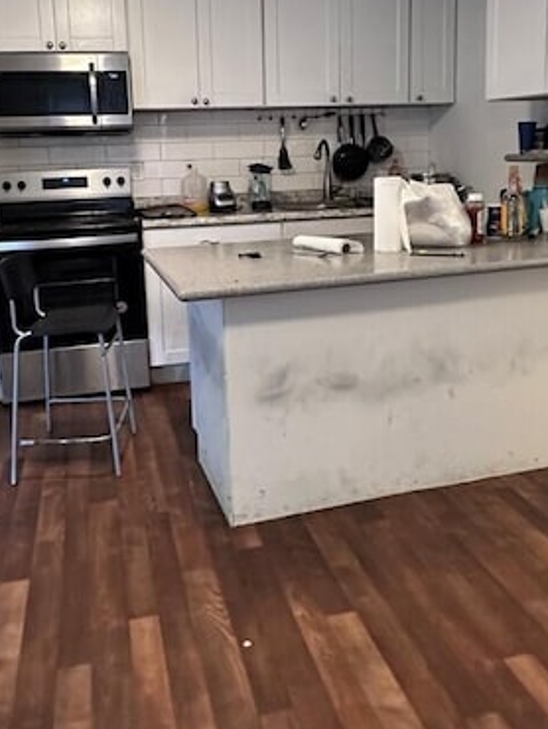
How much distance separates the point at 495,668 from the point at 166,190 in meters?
3.03

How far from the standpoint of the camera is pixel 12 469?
2.76 metres

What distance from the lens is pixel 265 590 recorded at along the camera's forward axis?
6.92 ft

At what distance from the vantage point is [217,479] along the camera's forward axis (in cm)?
252

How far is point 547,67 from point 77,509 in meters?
2.59

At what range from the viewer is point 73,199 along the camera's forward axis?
3.70 meters

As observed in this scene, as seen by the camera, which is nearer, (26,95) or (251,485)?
(251,485)

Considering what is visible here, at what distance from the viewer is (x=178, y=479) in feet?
8.98

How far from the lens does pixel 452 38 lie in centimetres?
378

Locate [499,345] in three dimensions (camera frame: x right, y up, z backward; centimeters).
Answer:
(86, 11, -255)

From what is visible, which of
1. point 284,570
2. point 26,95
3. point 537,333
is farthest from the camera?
point 26,95

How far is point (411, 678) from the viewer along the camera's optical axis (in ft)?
5.90

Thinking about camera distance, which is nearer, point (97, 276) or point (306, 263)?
point (306, 263)

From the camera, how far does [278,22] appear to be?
3.51 meters

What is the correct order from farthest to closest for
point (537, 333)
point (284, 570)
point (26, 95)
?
point (26, 95) > point (537, 333) > point (284, 570)

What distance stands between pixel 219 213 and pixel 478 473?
198cm

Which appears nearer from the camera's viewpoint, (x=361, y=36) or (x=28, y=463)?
(x=28, y=463)

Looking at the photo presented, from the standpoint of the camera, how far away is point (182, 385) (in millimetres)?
3767

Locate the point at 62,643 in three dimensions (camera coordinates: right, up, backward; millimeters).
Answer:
(-579, -721, -1925)

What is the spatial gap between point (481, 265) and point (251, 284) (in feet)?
2.73

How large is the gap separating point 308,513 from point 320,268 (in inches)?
35.0

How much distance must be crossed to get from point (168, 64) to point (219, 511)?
2424 millimetres

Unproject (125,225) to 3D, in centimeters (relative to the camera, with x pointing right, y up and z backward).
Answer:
(-80, 77, -338)
